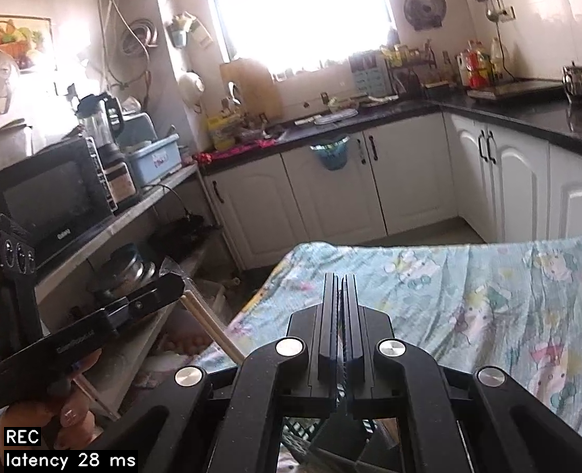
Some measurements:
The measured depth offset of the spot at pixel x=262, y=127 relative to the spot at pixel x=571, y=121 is 1.24 meters.
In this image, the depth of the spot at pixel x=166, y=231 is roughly 1.59 meters.
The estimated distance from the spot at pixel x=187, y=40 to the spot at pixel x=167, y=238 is 1.28 meters.
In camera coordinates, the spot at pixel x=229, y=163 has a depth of 1.56 meters.
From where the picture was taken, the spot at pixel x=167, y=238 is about 1.53 meters away.
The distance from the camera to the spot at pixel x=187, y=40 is 1.74 meters.
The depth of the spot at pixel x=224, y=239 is 1.70 meters.
